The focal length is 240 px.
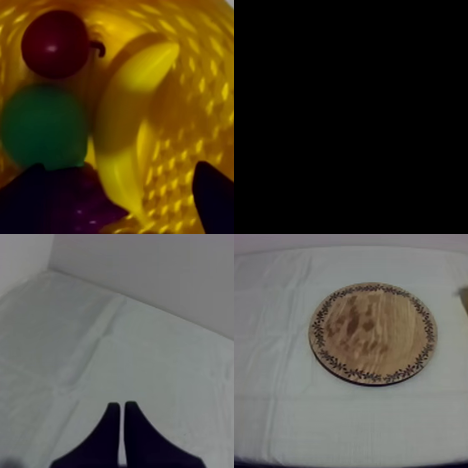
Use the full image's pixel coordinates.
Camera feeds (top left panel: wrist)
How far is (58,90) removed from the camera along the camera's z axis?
0.155m

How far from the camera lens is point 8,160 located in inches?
6.94

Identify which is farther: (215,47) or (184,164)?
(184,164)

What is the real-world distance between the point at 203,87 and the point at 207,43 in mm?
36

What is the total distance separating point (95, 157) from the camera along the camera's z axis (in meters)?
0.199

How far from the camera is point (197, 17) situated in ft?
0.404

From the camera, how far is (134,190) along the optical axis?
20.5cm

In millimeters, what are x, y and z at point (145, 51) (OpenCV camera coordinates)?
(22, -52, 185)

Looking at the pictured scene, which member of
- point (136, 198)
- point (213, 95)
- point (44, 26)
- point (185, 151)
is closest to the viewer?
point (44, 26)

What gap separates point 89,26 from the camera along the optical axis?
0.176 m

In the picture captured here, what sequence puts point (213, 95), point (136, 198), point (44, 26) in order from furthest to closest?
point (136, 198) → point (213, 95) → point (44, 26)

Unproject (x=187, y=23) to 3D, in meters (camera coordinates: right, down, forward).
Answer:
(0.044, -0.059, 0.139)

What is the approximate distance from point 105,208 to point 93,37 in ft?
0.463

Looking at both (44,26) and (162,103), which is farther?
(162,103)

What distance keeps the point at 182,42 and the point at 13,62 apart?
12.3cm

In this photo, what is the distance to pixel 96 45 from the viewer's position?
0.185 meters

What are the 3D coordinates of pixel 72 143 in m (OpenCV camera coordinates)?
(-0.030, 0.017, 0.159)

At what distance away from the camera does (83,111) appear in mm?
165

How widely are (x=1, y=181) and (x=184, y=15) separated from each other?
0.578ft

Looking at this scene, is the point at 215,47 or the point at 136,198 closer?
the point at 215,47

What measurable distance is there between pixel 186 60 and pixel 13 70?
0.128m

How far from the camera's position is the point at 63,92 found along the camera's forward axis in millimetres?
156

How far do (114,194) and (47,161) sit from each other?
74 millimetres
